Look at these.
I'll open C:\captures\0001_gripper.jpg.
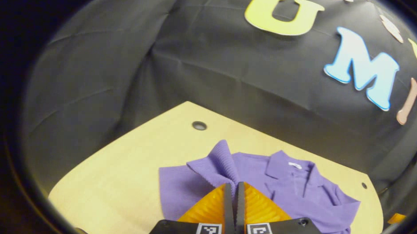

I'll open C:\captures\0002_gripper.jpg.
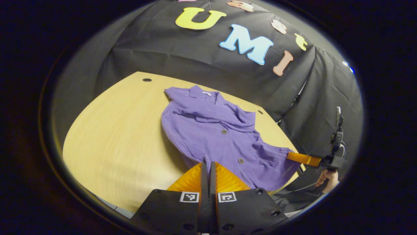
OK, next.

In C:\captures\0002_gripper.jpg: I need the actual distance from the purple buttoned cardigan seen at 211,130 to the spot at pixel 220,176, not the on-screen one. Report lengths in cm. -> 26.1
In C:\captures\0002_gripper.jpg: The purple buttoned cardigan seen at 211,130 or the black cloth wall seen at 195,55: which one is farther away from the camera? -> black cloth wall
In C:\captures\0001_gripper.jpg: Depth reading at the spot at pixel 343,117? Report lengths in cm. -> 34.5
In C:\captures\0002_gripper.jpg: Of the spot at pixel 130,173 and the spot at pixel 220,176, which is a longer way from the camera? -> spot at pixel 130,173
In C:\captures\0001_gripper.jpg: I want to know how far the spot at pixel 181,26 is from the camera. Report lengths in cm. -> 59.4
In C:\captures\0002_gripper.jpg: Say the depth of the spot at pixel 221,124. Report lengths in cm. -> 40.7
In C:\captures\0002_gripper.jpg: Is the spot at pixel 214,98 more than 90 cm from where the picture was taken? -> no
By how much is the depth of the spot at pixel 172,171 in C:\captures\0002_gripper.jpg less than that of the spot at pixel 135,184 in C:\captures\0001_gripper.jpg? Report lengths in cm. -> 5.3
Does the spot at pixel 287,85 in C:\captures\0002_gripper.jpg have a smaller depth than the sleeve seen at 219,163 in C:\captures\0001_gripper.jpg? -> no
